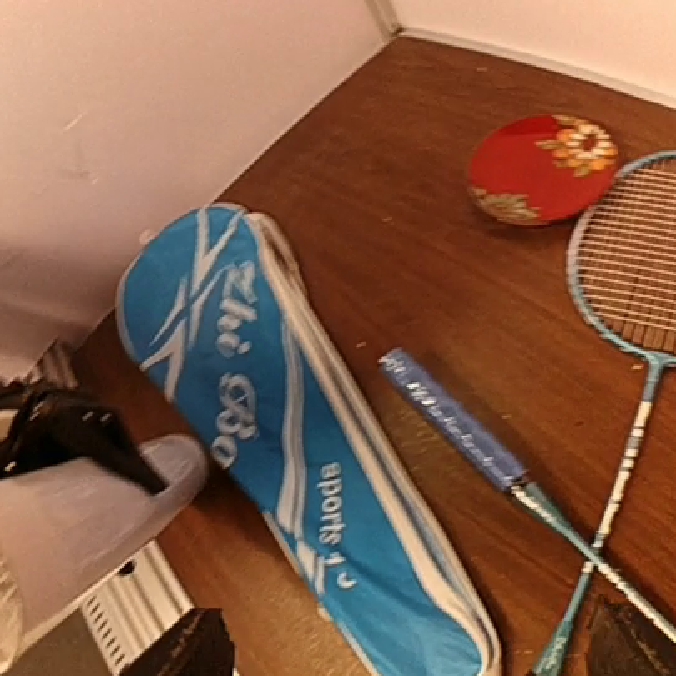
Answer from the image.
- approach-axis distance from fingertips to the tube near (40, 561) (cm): 5.6
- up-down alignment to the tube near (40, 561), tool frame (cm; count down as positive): 5.3
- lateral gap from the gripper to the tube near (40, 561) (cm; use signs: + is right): -13.1
